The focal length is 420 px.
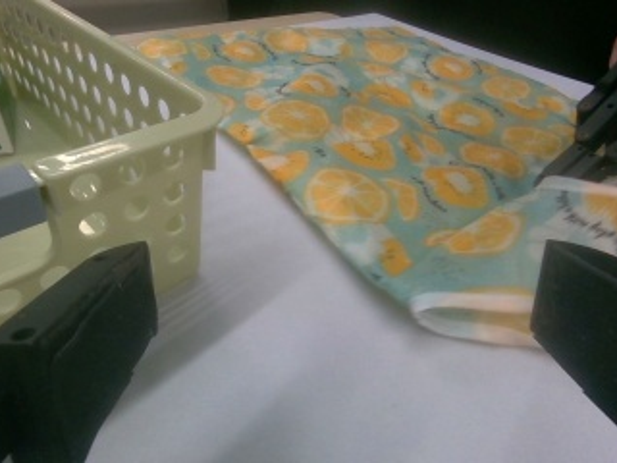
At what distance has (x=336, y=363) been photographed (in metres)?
0.172

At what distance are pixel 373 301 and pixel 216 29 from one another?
1.590 feet

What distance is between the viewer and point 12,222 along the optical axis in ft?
0.331

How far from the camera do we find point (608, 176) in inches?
10.19

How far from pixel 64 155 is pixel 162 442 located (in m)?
0.097

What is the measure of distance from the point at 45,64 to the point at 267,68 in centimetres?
21.0

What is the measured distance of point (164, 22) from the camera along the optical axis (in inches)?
64.97

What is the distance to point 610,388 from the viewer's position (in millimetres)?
71

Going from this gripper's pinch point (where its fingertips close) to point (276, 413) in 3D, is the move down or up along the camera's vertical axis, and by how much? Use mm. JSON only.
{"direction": "down", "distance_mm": 59}

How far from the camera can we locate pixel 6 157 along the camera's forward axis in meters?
0.241

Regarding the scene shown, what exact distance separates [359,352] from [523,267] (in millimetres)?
90

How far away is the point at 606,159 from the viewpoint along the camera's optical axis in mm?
247

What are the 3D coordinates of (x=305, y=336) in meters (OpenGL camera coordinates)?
(-0.001, -0.045, -0.179)

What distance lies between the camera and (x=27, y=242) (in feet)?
0.644

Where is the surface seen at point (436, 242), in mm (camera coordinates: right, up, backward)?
(70, -6, -230)

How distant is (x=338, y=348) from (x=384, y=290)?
0.132 feet

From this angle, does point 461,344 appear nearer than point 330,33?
Yes

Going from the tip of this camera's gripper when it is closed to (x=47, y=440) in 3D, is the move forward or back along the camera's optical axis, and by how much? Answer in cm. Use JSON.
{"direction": "back", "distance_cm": 5.6}

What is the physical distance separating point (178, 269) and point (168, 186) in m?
0.047

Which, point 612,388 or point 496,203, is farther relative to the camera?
point 496,203

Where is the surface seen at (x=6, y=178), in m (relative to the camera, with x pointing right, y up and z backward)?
(-0.073, 0.013, -0.099)

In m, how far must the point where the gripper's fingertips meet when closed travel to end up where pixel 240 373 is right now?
0.076

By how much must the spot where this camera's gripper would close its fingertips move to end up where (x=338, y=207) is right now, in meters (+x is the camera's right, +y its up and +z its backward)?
(0.009, 0.021, -0.127)

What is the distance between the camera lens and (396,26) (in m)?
0.599

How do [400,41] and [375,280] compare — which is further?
[400,41]

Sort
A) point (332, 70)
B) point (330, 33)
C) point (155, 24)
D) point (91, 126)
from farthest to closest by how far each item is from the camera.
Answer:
1. point (155, 24)
2. point (330, 33)
3. point (332, 70)
4. point (91, 126)

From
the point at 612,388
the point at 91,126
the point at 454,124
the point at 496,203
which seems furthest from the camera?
the point at 454,124
